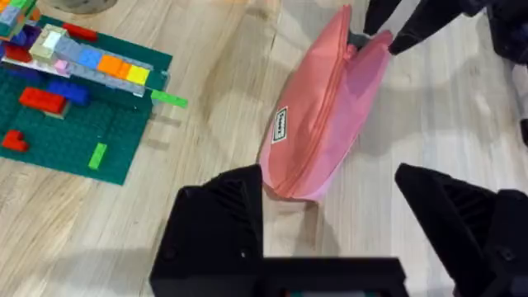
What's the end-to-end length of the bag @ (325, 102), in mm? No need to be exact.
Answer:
165
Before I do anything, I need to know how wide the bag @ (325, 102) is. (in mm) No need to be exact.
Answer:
94
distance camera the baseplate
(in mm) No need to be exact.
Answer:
300
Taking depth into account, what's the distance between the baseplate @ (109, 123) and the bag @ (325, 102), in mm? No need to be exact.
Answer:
212
